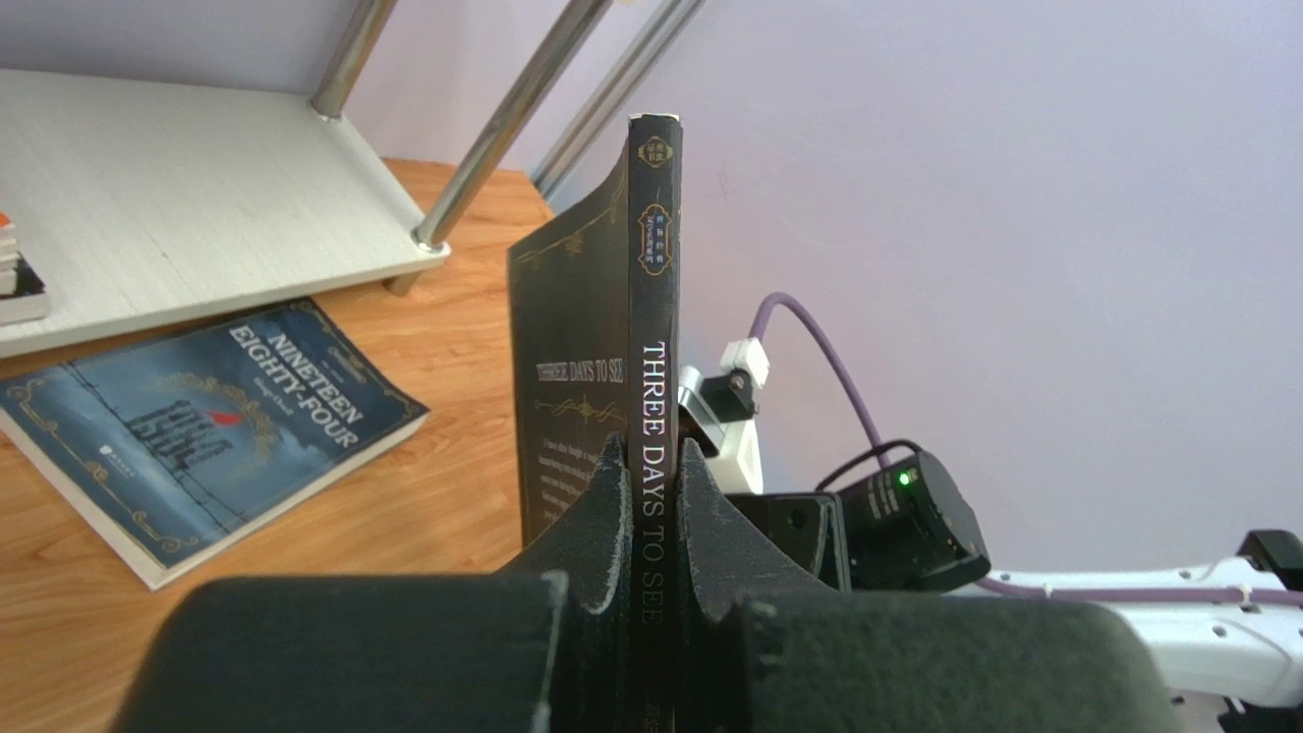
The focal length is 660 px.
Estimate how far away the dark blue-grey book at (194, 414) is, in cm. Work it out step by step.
Physical size ≈ 20.9 cm
Edges: (63, 495), (337, 328)
Apparent size = √((337 - 63)² + (495 - 328)²) = 321 px
Distance from the camera = focal length · physical size / apparent size = 660 · 20.9 / 321 = 43.0 cm
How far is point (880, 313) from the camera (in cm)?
75.4
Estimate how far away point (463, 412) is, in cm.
59.5
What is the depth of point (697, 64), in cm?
81.9
